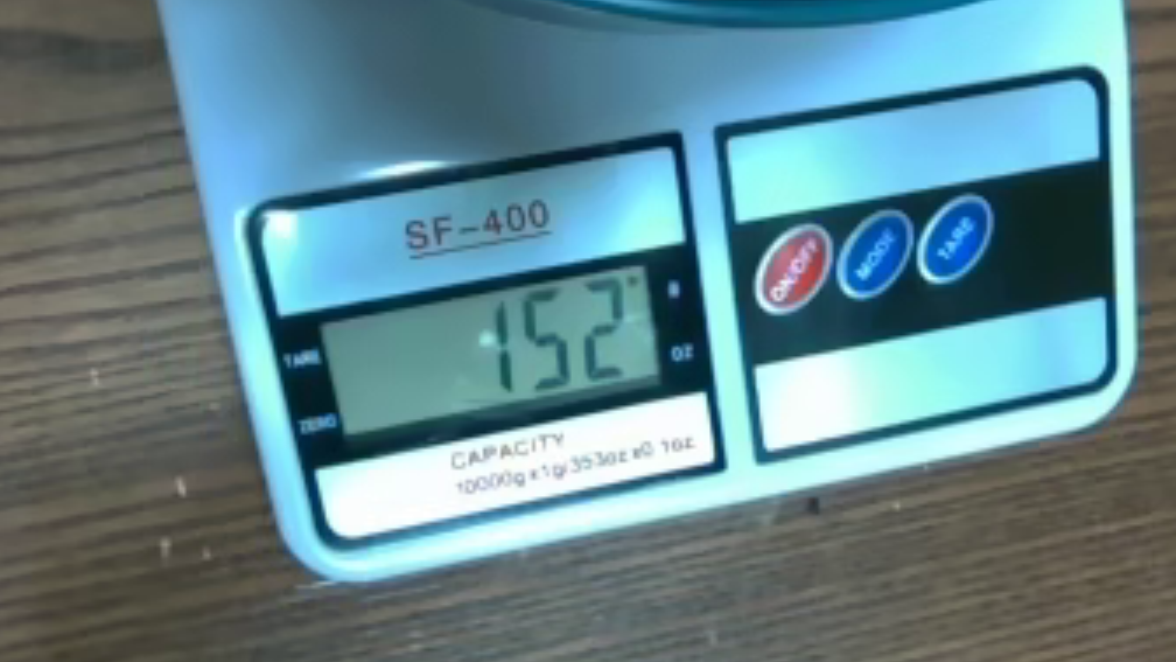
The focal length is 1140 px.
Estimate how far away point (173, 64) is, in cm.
16.8
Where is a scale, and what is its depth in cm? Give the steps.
Pixel: (656, 274)
Endpoints: (208, 211), (1121, 28)
Span in the image = sqrt((1121 - 208)^2 + (211 - 28)^2) = 931 px
Actual span: about 15.2 cm
Distance = focal length * actual span / span in the image = 1140 * 15.2 / 931 = 18.6 cm
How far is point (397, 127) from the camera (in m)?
0.173
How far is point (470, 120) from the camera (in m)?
0.175
